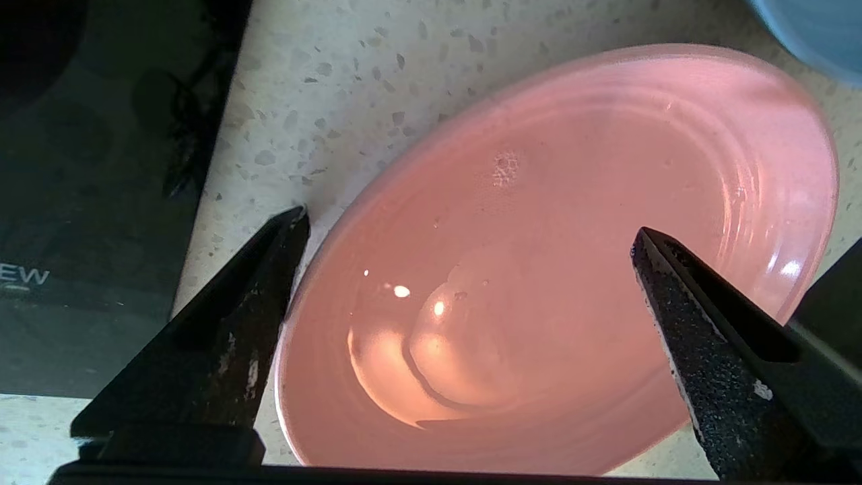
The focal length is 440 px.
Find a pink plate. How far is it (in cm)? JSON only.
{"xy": [558, 256], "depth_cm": 15.8}
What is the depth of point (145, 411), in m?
0.06
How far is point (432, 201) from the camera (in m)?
0.13
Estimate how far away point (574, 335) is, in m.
0.18
